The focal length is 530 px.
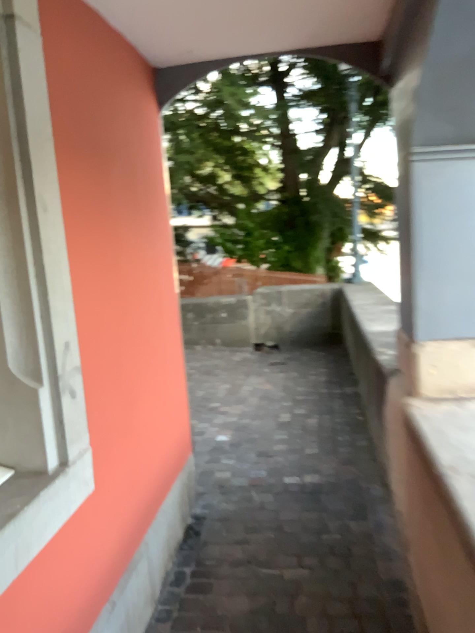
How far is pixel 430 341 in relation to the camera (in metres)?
2.15

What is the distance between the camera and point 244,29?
7.09ft

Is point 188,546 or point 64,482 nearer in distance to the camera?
point 64,482

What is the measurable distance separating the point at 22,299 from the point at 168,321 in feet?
2.87

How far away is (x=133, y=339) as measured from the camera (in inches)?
79.6

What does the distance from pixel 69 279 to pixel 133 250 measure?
0.58m

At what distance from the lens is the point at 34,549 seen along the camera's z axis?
1287 millimetres

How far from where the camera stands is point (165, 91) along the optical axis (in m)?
2.53

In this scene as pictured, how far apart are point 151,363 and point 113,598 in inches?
32.6

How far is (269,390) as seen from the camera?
4918mm

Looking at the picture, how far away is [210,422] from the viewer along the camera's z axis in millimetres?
4086

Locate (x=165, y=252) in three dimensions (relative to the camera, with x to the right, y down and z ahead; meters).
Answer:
(-0.29, -0.23, 2.17)

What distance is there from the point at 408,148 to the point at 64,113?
4.14 feet

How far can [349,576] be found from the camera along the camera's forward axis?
6.98 ft

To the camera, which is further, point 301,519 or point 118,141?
point 301,519

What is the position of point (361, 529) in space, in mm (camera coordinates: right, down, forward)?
(573, 1009, 2447)

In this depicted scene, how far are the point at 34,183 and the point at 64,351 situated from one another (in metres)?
0.46

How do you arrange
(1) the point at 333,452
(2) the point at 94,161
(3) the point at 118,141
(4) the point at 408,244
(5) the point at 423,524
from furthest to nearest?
(1) the point at 333,452
(4) the point at 408,244
(3) the point at 118,141
(5) the point at 423,524
(2) the point at 94,161

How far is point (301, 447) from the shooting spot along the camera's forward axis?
3473 mm

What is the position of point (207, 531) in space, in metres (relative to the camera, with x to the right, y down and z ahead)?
(-0.14, 1.05, 2.52)

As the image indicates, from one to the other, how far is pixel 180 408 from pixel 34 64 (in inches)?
67.8

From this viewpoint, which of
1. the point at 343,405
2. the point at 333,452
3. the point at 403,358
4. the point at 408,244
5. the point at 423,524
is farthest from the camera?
the point at 343,405

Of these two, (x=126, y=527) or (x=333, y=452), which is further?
(x=333, y=452)
